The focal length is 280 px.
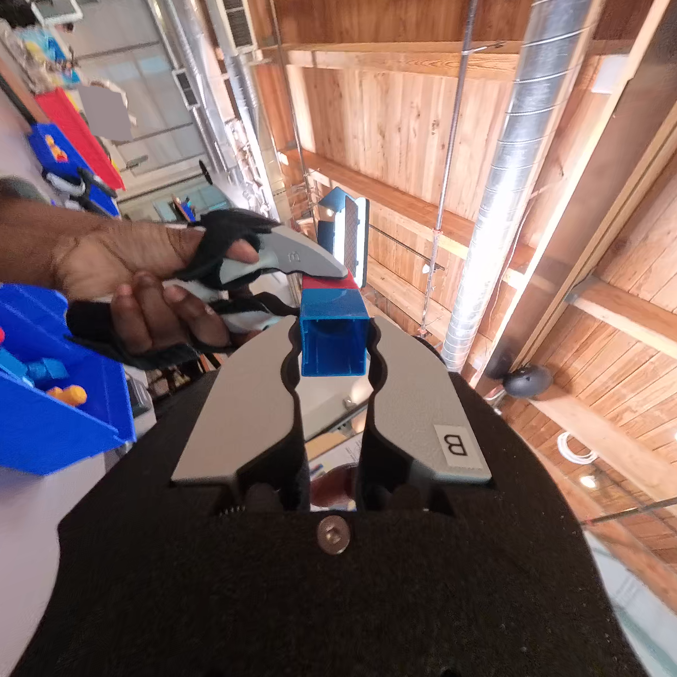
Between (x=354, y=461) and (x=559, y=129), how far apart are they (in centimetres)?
257.2

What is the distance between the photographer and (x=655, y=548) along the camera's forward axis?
115.22 inches

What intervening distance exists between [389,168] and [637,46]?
110.40 inches

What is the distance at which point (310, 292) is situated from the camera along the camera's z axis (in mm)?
152

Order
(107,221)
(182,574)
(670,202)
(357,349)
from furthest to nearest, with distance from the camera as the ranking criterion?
(670,202), (107,221), (357,349), (182,574)

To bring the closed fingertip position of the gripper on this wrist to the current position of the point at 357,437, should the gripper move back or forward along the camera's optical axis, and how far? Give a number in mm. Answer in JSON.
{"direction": "forward", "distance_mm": 430}

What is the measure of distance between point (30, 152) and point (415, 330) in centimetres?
422.5

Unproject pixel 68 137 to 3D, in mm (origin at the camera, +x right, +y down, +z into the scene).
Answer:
(-1230, -917, 1295)

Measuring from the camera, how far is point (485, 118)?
7.350 feet

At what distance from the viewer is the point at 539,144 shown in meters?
1.44

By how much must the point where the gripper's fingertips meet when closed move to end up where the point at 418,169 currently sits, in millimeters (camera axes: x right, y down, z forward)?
(854, -1796, 2887)

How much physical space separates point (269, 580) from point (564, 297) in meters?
2.74

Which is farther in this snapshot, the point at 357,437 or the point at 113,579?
the point at 357,437

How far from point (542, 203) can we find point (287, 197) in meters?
3.94

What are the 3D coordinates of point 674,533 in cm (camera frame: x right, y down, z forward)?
(315.5, 182.8, 266.5)

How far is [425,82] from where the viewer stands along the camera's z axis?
8.221 ft

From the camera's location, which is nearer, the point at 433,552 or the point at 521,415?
the point at 433,552

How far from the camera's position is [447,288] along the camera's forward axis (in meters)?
3.58

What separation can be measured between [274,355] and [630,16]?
2.61 metres

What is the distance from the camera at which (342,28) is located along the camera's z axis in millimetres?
2962

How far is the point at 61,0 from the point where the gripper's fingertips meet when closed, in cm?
399.9

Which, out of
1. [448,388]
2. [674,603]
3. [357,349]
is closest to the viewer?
[448,388]

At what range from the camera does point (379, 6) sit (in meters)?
2.53

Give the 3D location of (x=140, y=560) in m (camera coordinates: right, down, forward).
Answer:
(-0.034, 0.039, 0.049)

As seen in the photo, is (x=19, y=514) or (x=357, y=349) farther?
(x=19, y=514)

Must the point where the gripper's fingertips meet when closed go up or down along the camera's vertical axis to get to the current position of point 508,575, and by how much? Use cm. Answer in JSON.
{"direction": "down", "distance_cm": 4.7}

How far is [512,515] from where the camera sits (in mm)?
57
